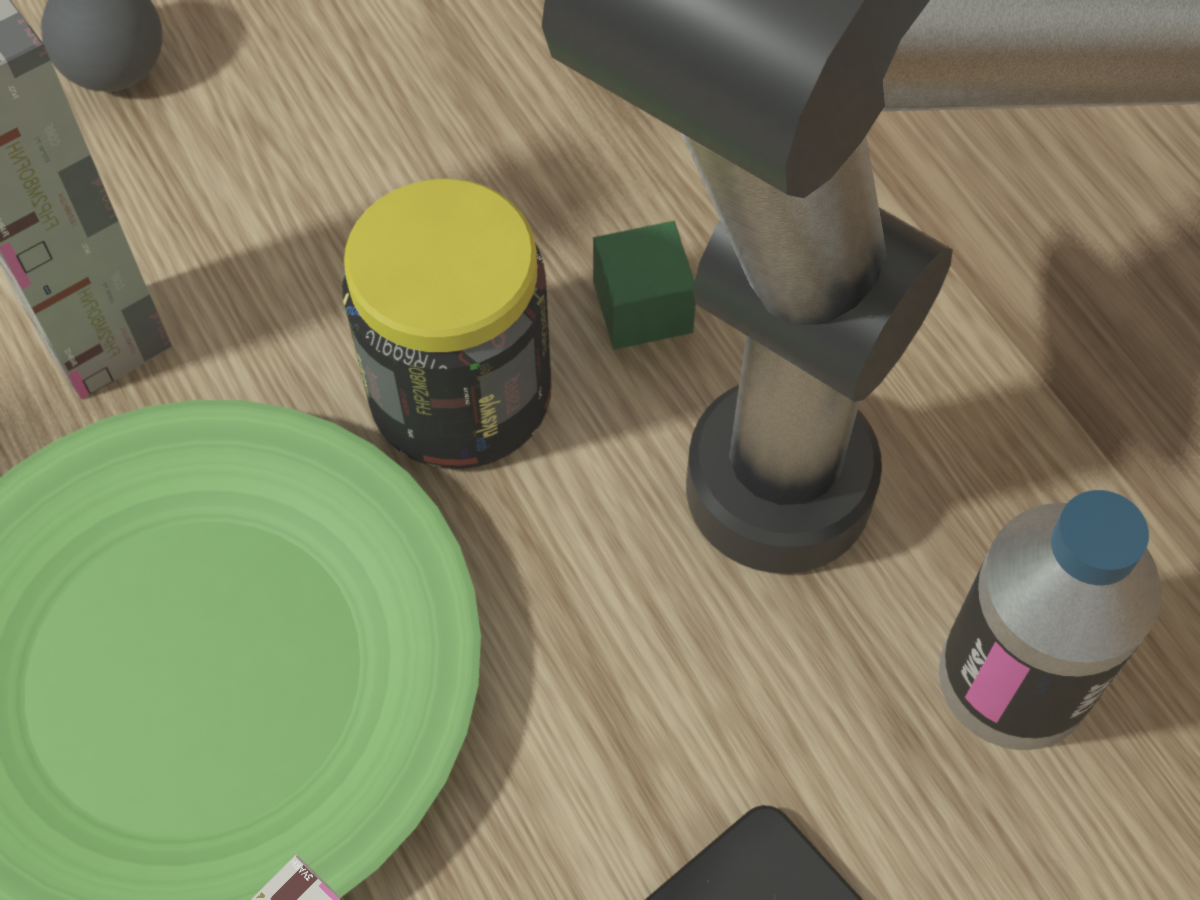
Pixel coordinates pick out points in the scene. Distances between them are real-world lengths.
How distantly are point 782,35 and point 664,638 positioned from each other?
1.278 ft

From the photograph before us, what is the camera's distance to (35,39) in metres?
0.594

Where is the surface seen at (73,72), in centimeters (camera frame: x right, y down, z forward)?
(-25.1, -18.0, 81.1)

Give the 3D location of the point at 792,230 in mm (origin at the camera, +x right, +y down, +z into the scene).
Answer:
(53, -61, 469)

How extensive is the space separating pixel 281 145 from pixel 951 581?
382 millimetres

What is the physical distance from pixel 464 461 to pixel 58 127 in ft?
0.705

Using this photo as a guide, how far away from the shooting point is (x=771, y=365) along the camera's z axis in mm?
611

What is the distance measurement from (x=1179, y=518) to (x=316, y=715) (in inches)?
14.49

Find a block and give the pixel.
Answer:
(644, 284)

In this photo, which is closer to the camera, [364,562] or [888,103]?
[888,103]

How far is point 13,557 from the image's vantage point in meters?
0.711

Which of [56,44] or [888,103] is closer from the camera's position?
[888,103]

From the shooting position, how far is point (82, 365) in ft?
2.435

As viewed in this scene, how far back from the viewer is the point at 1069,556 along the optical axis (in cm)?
57.3

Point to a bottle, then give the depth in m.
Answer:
[1050,620], 0.593 m

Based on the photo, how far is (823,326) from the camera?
0.564 meters

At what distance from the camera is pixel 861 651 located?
0.703m

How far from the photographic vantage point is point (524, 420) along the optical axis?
72.7 cm
